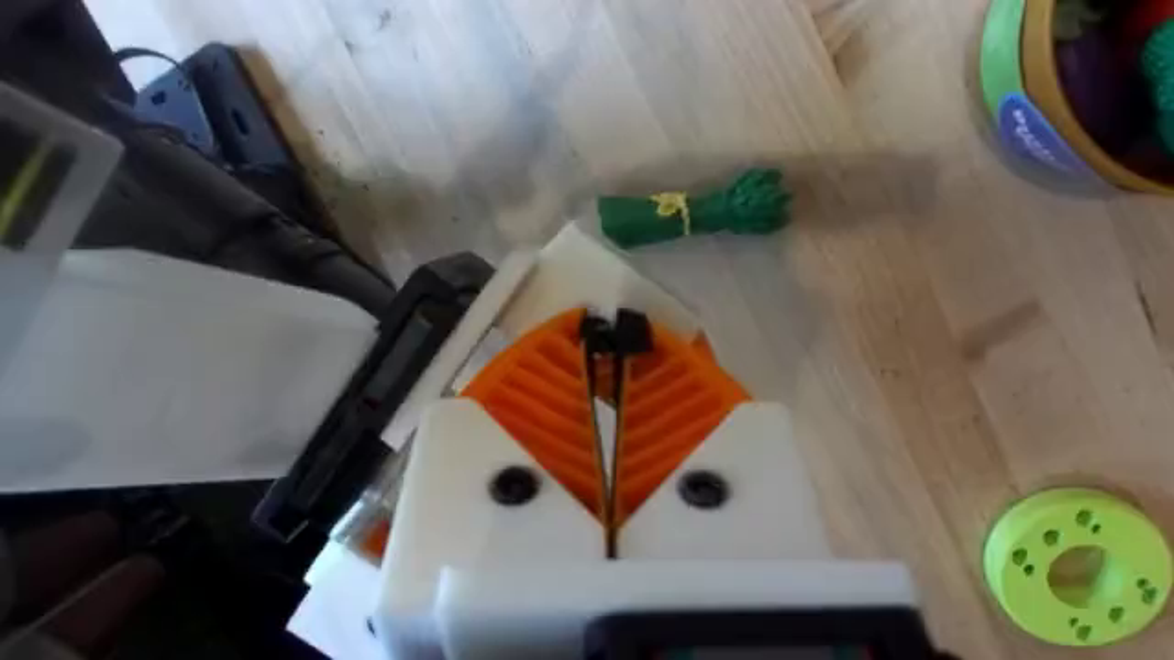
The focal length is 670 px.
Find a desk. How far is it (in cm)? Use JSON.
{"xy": [551, 92], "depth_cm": 37.2}
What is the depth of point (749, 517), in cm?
12.4
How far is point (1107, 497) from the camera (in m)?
0.360
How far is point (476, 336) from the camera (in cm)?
19.5
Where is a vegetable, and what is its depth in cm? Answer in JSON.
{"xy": [699, 208], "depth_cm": 35.2}
